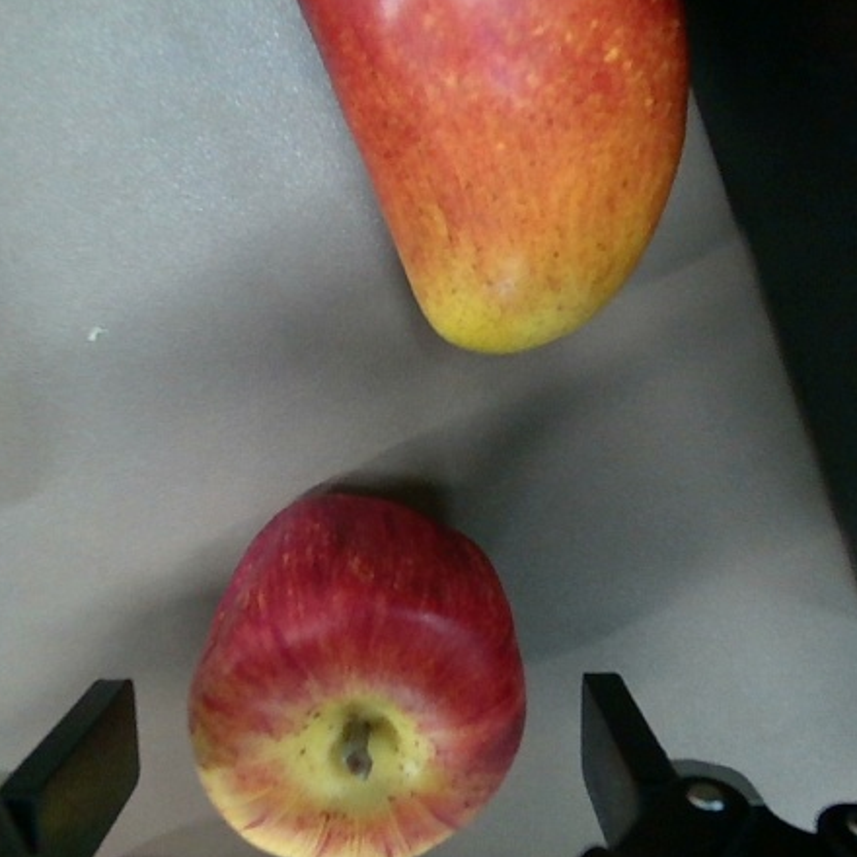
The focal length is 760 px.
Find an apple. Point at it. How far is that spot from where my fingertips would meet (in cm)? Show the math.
Where the fingertips would meet: at (363, 693), depth: about 16.4 cm
Apple: at (359, 690), depth: about 13.6 cm
Ahead = object depth - fingertip depth = 13.6 - 16.4 = -2.8 cm
Right of the fingertips: about 0.1 cm
Down from the fingertips: about -1.1 cm
Total distance = sqrt(ahead^2 + right^2 + down^2) = sqrt((-2.8)^2 + 0.1^2 + (-1.1)^2) = 3.0 cm
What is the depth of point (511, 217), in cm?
12.6
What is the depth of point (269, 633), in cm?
13.8
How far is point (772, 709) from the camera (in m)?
0.215
